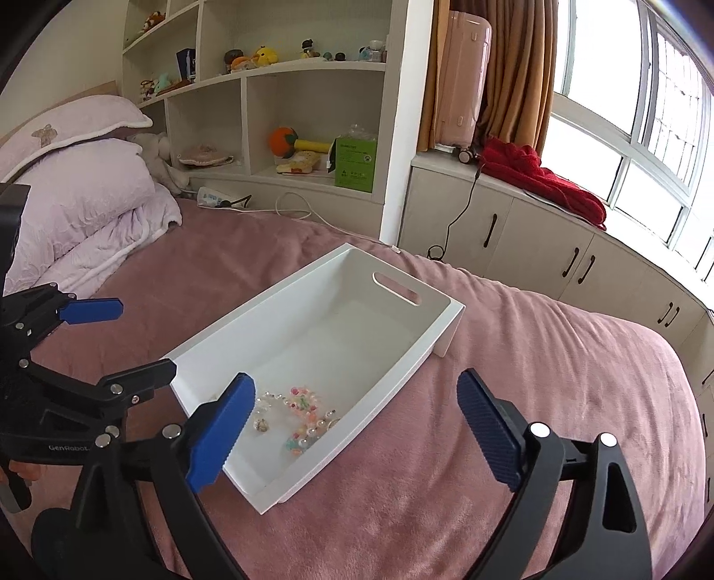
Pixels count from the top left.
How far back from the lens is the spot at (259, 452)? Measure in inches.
10.1 in.
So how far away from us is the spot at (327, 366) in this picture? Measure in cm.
34.8 cm.
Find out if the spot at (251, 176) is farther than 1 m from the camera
Nope.
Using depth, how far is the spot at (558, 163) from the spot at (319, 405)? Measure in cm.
160.0 cm.
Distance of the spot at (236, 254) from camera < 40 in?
Yep.
